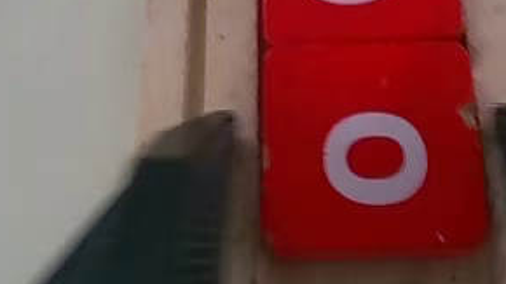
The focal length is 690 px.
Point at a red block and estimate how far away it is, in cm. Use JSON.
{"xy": [372, 154], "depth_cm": 10.1}
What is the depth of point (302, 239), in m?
0.094
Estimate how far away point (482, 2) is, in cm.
10.7
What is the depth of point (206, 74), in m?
0.105
